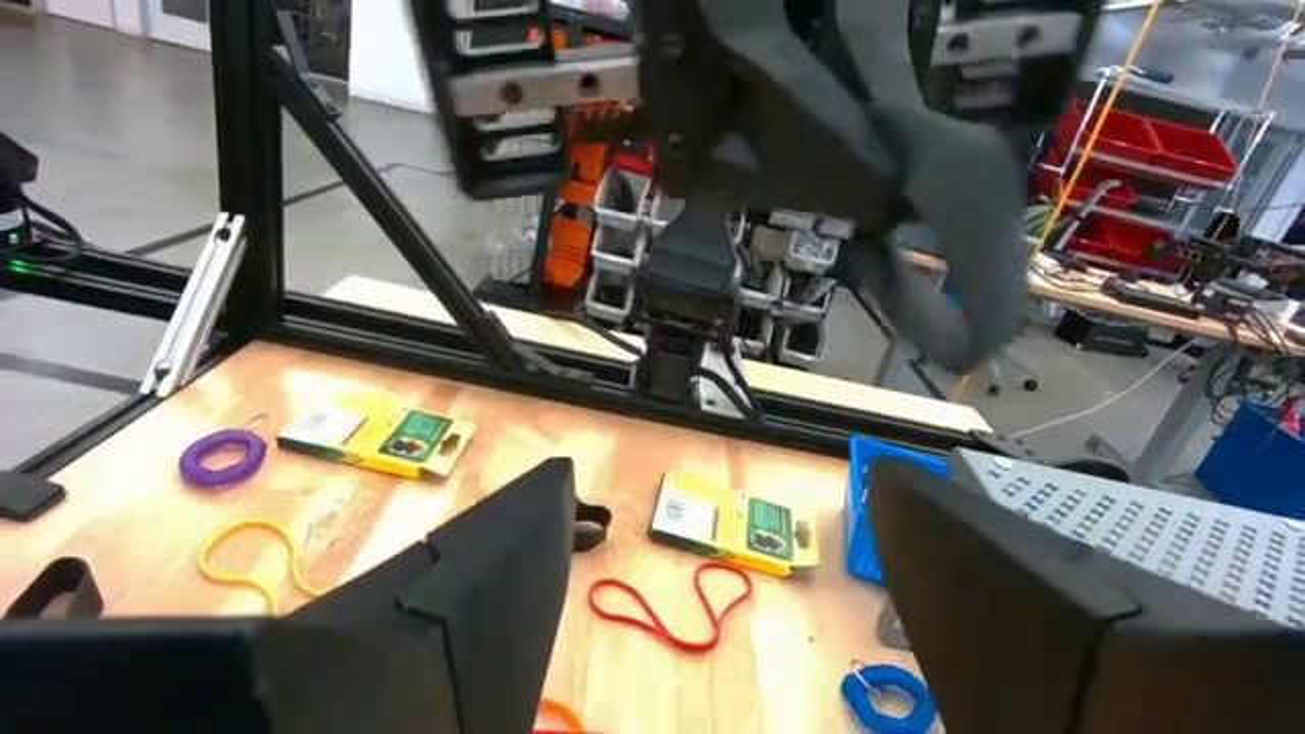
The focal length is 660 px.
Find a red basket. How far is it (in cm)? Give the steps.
Pixel: (1193, 153)
Edge pixels: (1162, 143), (1235, 162)
Size in the image = √((1235 - 1162)² + (162 - 143)²) = 75 px
Actual size ≈ 39.5 cm
Depth = focal length × actual size / size in the image = 660 × 39.5 / 75 = 347.6 cm
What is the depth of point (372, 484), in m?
0.437
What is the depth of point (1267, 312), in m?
2.213
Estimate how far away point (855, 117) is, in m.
0.135
